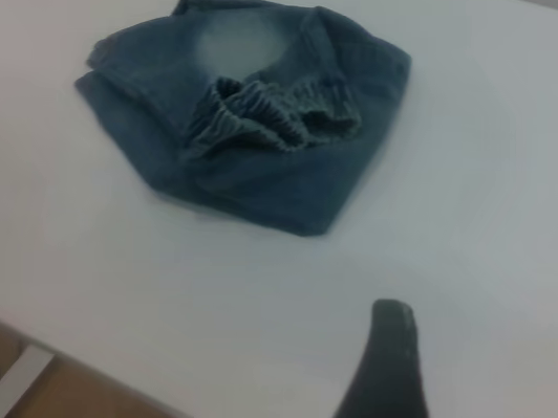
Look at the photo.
Not the length, the width: how wide is the denim @ x=250, y=108?
0.305m

How far is the denim @ x=250, y=108 from where the picture was taken?
0.495m

